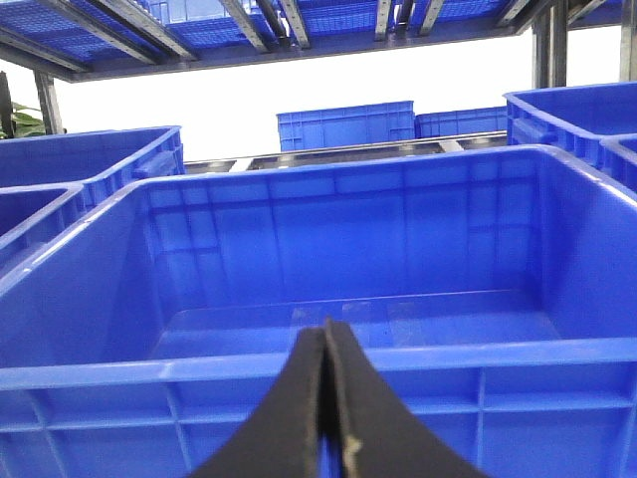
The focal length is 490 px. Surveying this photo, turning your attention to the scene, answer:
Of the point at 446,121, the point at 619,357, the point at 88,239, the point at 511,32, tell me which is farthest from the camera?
the point at 511,32

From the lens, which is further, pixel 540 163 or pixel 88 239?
pixel 540 163

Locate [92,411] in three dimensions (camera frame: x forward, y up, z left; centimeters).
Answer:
(22.9, -8.5, 10.4)

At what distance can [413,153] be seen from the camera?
117.1 centimetres

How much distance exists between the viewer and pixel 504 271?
20.99 inches

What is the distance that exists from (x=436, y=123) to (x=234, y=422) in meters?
1.752

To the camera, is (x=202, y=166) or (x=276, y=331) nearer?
(x=276, y=331)

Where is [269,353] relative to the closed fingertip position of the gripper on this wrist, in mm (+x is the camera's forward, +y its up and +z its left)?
(372, -93, 49)

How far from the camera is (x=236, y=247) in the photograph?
0.538 m

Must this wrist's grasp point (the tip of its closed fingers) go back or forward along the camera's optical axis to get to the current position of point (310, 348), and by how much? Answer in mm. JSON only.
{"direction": "back", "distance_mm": 17}

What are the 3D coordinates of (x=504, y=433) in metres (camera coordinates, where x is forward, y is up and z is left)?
(0.226, -0.094, -0.086)

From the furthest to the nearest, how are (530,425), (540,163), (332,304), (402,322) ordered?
(332,304) → (402,322) → (540,163) → (530,425)

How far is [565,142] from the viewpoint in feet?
1.826

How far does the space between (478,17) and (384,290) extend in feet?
5.962

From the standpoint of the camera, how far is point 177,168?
2.575ft

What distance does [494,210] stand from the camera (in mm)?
508

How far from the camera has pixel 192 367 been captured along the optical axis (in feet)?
0.722

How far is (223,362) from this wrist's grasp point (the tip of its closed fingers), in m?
0.117

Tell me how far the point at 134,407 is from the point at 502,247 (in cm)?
41.2

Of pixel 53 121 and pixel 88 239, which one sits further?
pixel 53 121

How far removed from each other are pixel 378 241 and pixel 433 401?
0.312m

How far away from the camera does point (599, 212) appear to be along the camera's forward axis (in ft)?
1.237

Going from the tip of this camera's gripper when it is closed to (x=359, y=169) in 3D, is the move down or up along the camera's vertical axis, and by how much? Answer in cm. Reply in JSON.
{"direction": "up", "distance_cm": 9.1}

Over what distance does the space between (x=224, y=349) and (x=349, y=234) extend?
17.6 cm

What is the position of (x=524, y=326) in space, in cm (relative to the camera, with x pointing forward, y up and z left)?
(48.4, -9.6, -20.4)

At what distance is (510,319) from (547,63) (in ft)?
5.504

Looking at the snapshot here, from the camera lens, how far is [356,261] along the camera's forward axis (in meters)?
0.536
